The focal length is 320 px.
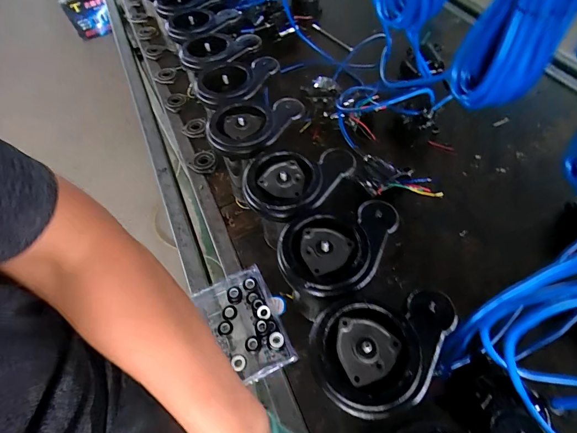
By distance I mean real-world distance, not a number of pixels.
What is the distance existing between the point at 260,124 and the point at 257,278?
26.7 centimetres

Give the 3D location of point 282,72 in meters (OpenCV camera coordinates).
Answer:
(-0.016, -0.415, 0.931)

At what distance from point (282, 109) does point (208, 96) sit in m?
0.14

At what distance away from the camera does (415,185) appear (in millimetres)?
624

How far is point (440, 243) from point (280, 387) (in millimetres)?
376

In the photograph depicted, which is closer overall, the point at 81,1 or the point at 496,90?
the point at 496,90

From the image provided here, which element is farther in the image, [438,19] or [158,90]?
[158,90]

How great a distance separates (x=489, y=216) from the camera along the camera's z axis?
2.087 ft

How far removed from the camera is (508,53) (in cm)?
25.8

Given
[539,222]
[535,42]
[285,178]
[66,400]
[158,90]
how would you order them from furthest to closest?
[158,90] → [539,222] → [285,178] → [66,400] → [535,42]

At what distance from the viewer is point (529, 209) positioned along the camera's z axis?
25.26 inches

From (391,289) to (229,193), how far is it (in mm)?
393

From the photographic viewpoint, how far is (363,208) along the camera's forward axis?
44.8 cm

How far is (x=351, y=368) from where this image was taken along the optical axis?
0.34 metres

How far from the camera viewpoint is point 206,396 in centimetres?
28.5

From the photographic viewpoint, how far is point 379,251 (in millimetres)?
405

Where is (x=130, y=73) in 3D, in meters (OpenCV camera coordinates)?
(-0.494, -0.446, 1.010)

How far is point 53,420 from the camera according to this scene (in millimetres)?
261

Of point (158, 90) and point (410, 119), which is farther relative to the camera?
point (158, 90)

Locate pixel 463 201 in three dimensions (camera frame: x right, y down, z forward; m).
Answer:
(0.346, -0.029, 0.638)

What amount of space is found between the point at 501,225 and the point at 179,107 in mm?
802

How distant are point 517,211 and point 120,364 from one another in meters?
0.72

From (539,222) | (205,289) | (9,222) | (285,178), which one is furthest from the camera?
(539,222)
